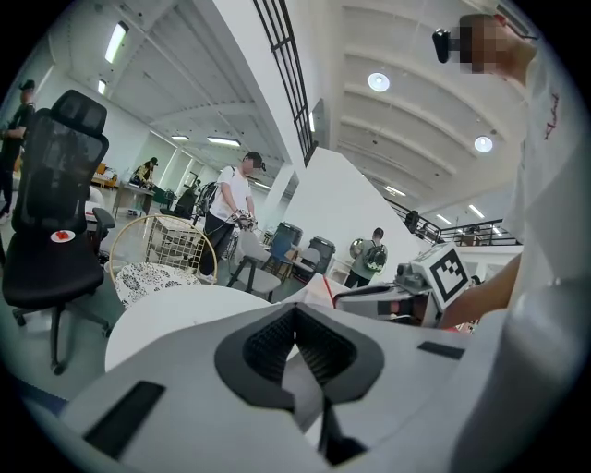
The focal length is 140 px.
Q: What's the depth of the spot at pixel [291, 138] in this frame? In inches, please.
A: 94.4 inches
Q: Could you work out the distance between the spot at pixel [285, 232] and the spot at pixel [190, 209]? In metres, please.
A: 2.370 metres
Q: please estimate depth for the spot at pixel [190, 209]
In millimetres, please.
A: 2874 millimetres
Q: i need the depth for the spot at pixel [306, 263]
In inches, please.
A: 116.8 inches
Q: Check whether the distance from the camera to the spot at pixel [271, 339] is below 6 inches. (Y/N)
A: Y
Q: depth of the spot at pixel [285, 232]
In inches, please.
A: 121.6 inches
